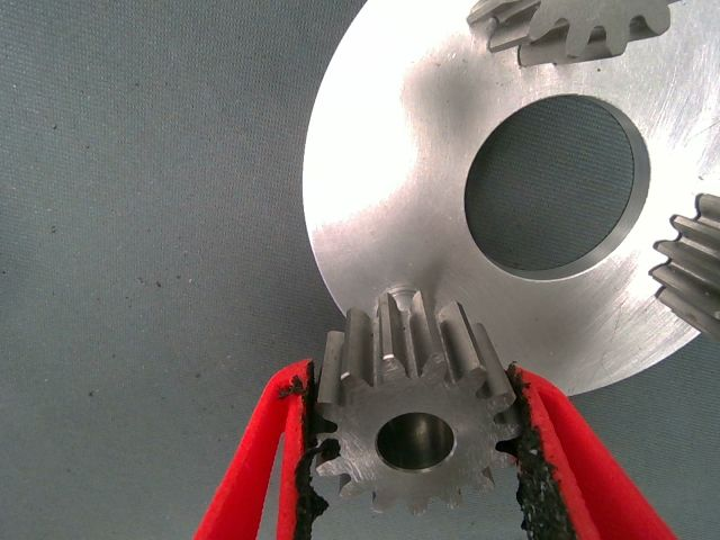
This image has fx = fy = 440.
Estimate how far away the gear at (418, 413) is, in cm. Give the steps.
Real size: about 4.5 cm
Endpoints: (418, 293), (418, 512)
Apparent size = 512 - 293 = 219 px
Depth = focal length * real size / apparent size = 440 * 4.5 / 219 = 9.0 cm
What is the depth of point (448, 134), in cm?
11.6
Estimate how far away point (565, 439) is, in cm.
7.4
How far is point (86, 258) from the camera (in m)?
0.133
